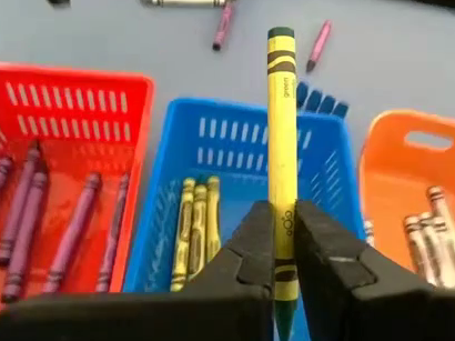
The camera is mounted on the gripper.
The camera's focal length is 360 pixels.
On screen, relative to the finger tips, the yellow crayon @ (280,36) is higher.
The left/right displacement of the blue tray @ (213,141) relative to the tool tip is 3.5 centimetres left.
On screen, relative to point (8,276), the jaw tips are higher.
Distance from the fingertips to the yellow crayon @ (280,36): 5.7 centimetres.
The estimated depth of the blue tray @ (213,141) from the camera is 24.5 centimetres.
